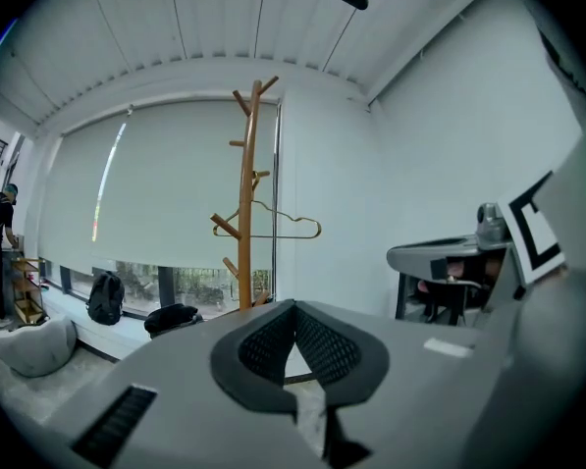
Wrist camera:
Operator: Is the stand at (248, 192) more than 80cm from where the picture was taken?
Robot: no
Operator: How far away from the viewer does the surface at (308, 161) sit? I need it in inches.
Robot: 40.3in
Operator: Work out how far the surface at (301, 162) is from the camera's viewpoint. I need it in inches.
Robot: 39.8in
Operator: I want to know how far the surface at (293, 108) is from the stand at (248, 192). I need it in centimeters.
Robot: 119.1cm
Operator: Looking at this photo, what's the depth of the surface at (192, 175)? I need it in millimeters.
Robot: 979mm
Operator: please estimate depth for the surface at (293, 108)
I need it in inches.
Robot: 40.8in
